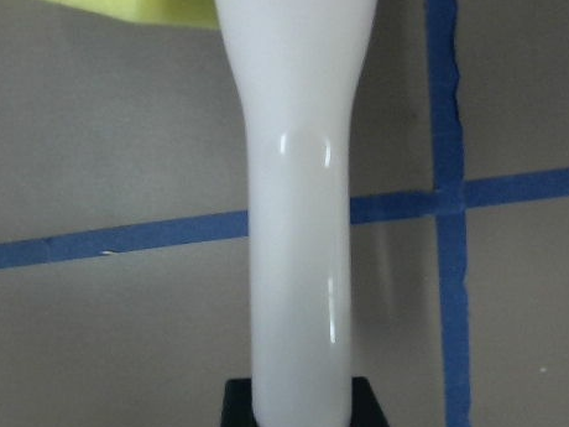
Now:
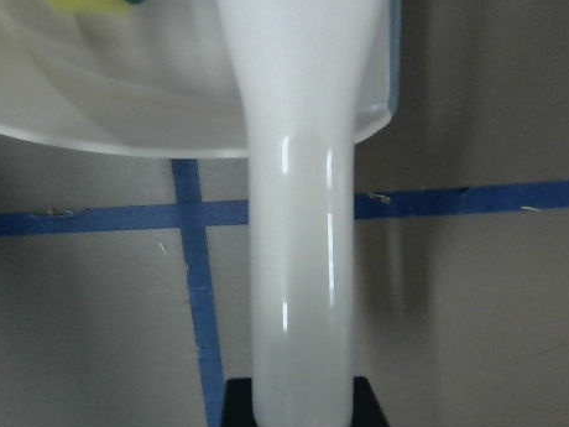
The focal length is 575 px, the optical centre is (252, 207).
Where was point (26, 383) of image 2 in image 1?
out of view
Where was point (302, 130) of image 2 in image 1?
moved
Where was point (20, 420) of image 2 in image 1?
out of view
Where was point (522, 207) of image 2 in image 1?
[109, 251]
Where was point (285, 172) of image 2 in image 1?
moved
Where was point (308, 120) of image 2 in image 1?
moved
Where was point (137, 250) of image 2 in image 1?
out of view
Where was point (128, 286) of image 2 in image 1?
out of view
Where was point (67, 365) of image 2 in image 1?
out of view
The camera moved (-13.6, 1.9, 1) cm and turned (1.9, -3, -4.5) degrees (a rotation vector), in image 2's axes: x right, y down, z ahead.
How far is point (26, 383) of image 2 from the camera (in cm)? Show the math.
Match in image 1: out of view, so can't triangulate
Estimated depth ≈ 25.5 cm
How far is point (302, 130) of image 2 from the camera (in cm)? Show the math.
Match in image 1: it moved, so can't triangulate
Estimated depth ≈ 11.7 cm
